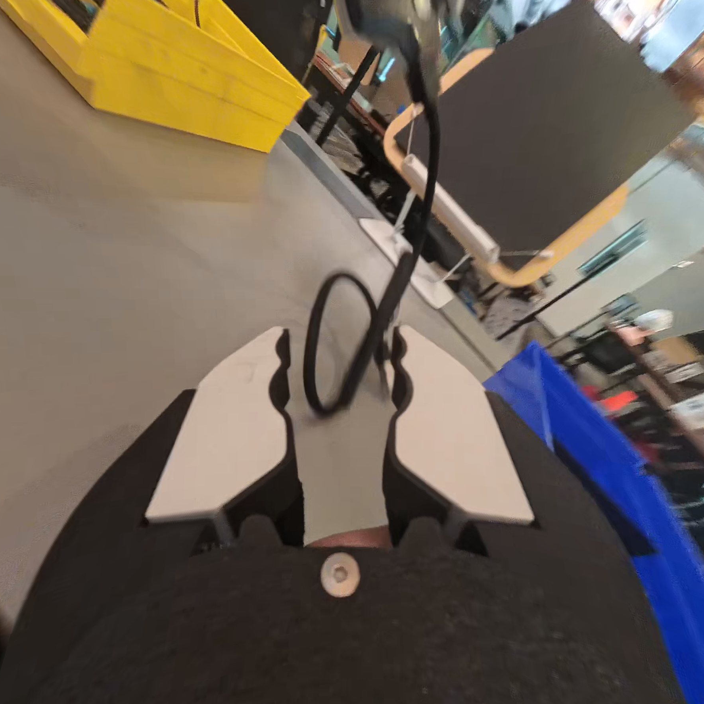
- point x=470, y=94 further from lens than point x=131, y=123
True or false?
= true
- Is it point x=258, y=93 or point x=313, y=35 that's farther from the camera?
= point x=313, y=35
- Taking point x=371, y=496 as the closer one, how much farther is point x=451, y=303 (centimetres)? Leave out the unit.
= 44.3
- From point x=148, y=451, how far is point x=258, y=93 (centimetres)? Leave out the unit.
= 48.4
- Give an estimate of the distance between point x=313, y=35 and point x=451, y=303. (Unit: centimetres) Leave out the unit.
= 156.6
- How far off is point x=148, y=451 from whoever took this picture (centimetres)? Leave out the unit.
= 7.2
